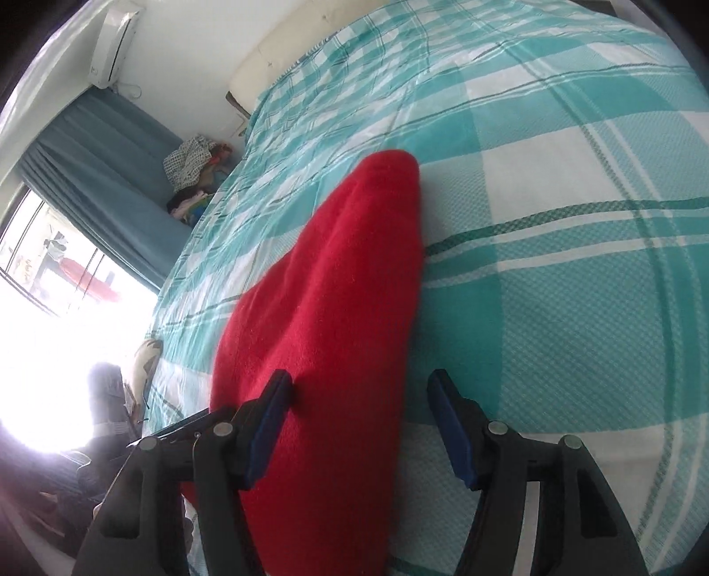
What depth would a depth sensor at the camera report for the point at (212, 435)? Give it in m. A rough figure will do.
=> 0.07 m
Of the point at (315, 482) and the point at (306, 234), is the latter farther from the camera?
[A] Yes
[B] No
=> A
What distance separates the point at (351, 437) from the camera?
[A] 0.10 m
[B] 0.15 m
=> A
